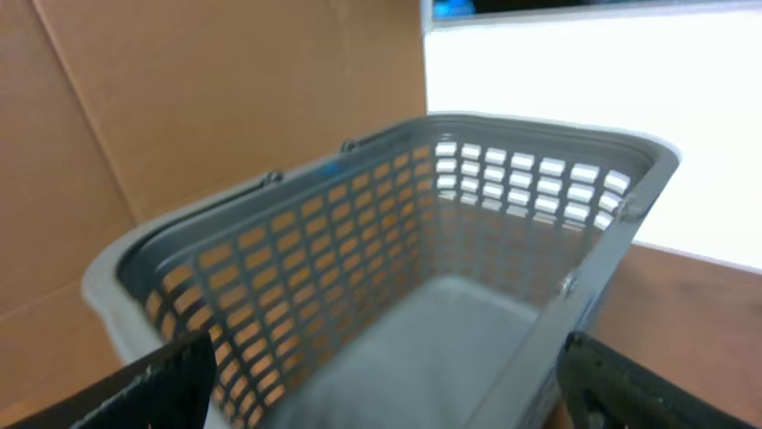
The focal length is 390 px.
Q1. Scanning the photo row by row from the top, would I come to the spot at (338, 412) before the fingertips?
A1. No.

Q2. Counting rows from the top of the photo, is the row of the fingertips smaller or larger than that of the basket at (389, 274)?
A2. Larger.

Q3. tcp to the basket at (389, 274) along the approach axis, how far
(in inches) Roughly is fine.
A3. Around 15 in.

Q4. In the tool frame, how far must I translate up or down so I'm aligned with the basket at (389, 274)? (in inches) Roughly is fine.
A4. Down: 9 in.

